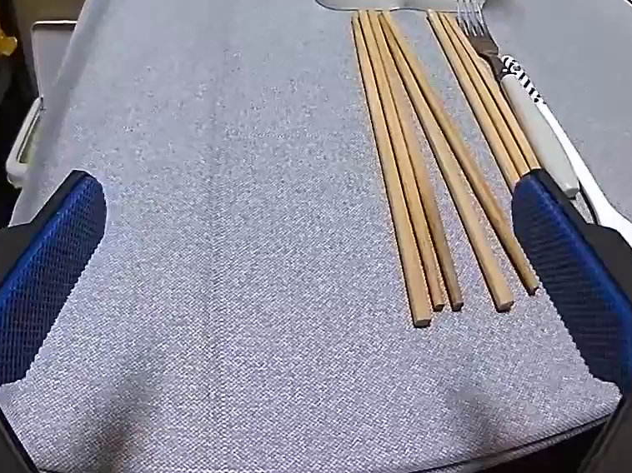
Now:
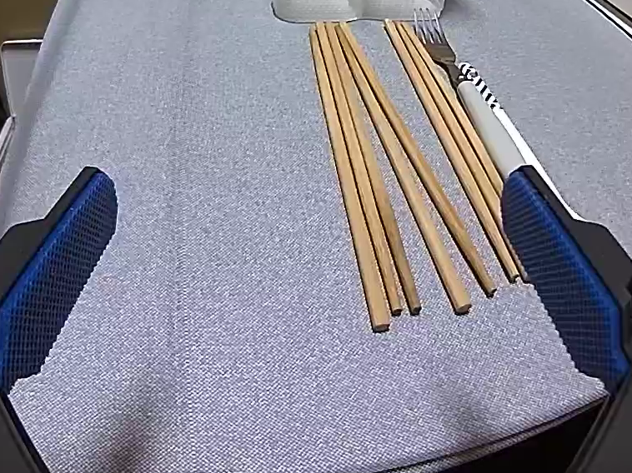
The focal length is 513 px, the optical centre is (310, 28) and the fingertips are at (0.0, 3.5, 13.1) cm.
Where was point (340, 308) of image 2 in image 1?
[381, 302]
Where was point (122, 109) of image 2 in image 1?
[158, 92]
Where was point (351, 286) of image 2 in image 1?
[392, 280]
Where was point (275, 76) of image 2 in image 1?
[316, 62]
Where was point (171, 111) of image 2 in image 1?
[209, 95]
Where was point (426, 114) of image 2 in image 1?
[470, 106]
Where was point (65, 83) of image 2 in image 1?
[99, 65]
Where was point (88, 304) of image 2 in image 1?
[119, 290]
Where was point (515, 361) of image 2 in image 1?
[554, 361]
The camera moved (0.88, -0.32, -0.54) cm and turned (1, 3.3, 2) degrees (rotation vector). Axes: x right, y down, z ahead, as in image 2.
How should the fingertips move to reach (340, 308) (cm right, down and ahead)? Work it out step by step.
In image 1: (381, 302)
Lens distortion: too large to triangulate
Depth by eye: about 18.1 cm
Right of the camera: about 1.2 cm
Down from the camera: about 11.1 cm
Offset = (right, down, depth) - fingertips = (1.2, 11.1, 18.1) - (0.0, 3.5, 13.1) = (1.2, 7.6, 5.0) cm
Would the fingertips close on that exact spot? no
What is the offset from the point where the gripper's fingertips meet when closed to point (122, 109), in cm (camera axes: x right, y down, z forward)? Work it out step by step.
In image 1: (158, 92)
Lens distortion: small
Corrected for the turn = (158, 92) rotated by (-1, -3.3, -2) degrees = (127, 108)
Shift in x = 127 - 122 = 5 px, too small to triangulate
Depth by eye: about 27.9 cm
Right of the camera: about -10.8 cm
Down from the camera: about 4.7 cm
Offset = (right, down, depth) - fingertips = (-10.8, 4.7, 27.9) - (0.0, 3.5, 13.1) = (-10.8, 1.2, 14.8) cm
Would the fingertips close on that exact spot? no
